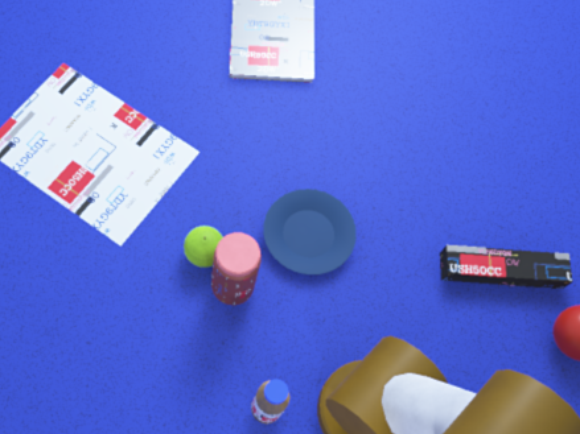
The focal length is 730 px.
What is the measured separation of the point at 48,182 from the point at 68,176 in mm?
34

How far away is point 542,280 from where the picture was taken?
1153mm

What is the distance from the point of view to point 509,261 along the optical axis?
1.157m

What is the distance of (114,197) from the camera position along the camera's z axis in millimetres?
1158

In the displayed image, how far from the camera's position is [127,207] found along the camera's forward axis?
115.3 centimetres

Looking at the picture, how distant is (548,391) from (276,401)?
0.322 meters

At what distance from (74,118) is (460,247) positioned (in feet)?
2.175

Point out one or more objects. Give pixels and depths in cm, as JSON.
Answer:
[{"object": "box", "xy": [505, 267], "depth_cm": 115.2}, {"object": "jar", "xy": [235, 268], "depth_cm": 98.2}, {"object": "plate", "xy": [309, 231], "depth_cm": 117.2}]

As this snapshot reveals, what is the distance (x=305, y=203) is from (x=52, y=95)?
18.63 inches

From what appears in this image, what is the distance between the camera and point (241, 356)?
1.080m

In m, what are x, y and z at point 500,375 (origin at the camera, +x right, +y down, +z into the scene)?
(0.222, 0.170, 0.802)

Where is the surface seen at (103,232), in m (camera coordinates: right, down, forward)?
(-0.296, 0.025, 1.131)

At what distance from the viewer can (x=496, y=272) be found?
114.7cm

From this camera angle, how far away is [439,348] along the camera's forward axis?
1124 mm

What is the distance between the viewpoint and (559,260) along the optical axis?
1168 millimetres
